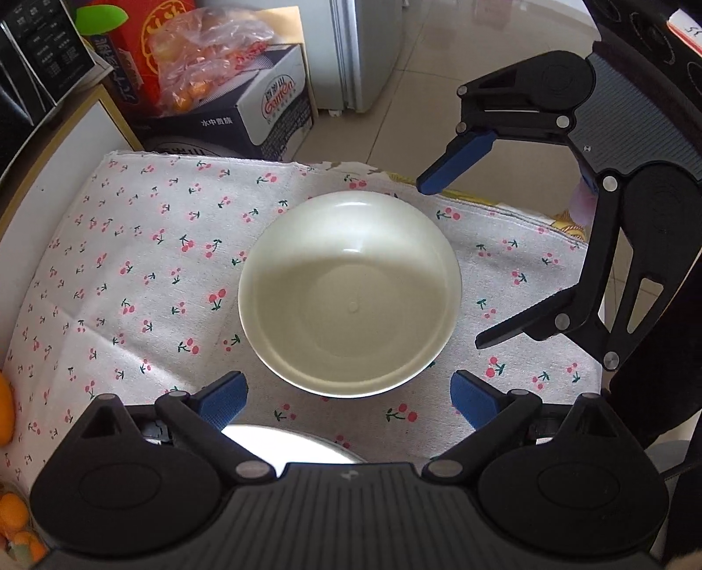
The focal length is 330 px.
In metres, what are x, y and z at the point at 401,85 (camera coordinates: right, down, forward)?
(0.153, -0.613, 0.793)

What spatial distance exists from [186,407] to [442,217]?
21.8cm

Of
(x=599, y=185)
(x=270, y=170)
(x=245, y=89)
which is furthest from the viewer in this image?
(x=245, y=89)

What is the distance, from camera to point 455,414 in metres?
0.184

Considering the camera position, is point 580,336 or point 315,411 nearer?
point 580,336

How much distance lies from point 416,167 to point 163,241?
56.5 centimetres

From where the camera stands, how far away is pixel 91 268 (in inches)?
9.97

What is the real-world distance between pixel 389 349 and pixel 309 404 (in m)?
0.062

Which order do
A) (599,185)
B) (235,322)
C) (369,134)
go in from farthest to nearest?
(369,134) → (235,322) → (599,185)

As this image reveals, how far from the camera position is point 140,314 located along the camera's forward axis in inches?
8.98

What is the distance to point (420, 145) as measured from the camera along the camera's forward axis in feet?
2.262

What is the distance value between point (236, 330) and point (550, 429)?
196mm

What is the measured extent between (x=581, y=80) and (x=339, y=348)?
0.199m

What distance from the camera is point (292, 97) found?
1.943 feet

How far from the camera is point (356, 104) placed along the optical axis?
0.678 metres

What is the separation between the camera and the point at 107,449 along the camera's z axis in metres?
0.054

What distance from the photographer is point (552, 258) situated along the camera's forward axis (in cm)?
21.4

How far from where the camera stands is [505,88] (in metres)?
0.137

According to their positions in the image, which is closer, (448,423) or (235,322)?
(448,423)

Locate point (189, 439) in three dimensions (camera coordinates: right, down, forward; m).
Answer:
(-0.040, 0.035, 0.069)

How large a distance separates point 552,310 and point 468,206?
142 millimetres

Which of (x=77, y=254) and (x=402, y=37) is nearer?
(x=77, y=254)

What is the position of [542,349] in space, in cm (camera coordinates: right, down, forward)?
(13.1, 3.5, 19.1)
